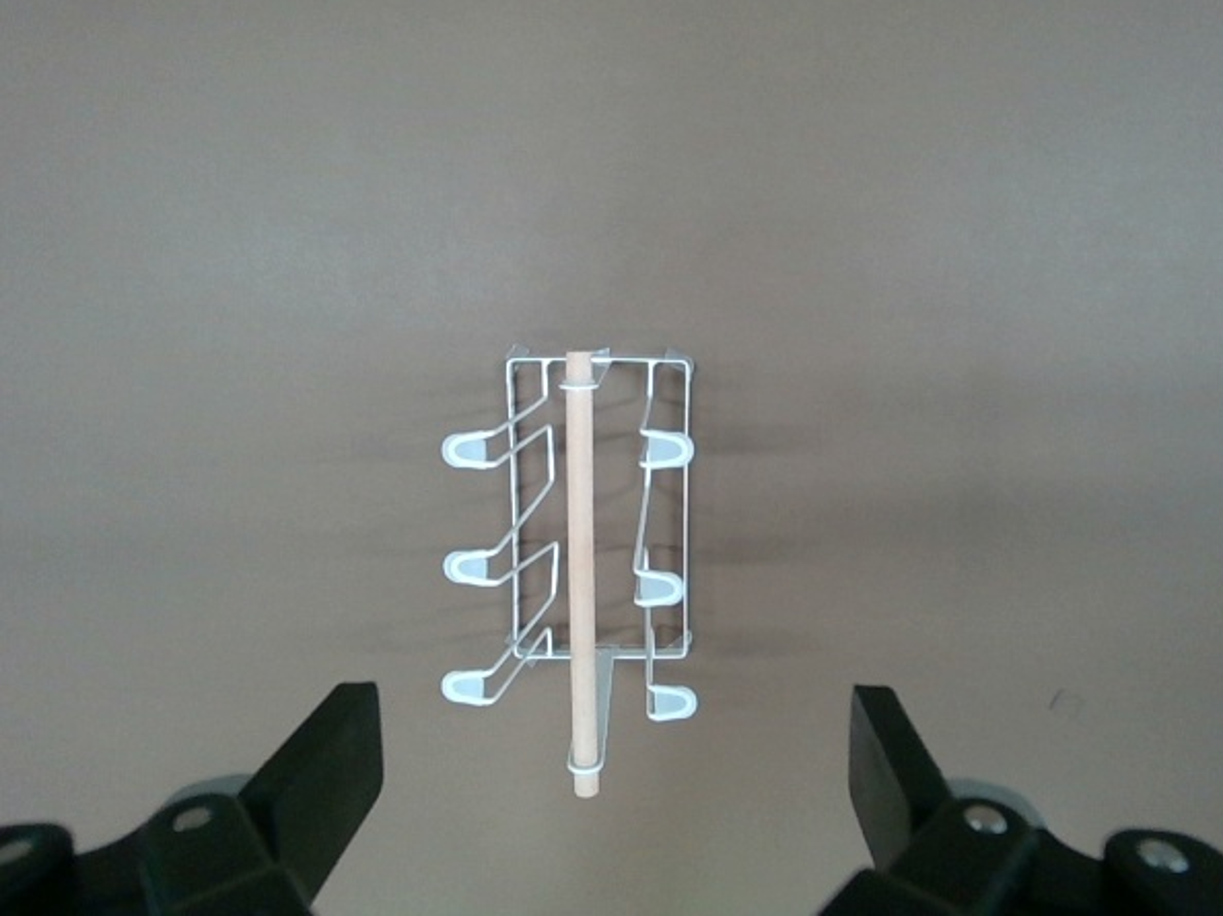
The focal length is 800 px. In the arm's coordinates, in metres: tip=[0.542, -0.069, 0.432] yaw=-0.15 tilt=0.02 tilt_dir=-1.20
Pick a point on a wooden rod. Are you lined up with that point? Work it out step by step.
Wooden rod: pixel (579, 361)
Going straight down, the gripper lands at: (645, 451)
Gap right in the image ≈ -0.030 m
Gap up in the image ≈ 0.071 m
Image right, in the arm's axes = (cos(yaw), sin(yaw)) = (cos(-0.15), sin(-0.15)) = (0.989, -0.149)
Image up, in the arm's axes = (-sin(yaw), cos(yaw)) = (0.149, 0.989)
Move = gap right · image right + gap up · image up = -0.030 · (0.989, -0.149) + 0.071 · (0.149, 0.989) = (-0.019, 0.075) m
Target = tip + move = (0.542, -0.069) + (-0.019, 0.075) = (0.523, 0.006) m
Length of the move = √((-0.019)² + 0.075²) = 0.077 m
Lined up (within 0.02 m)? 0.077 ≥ 0.02, so no
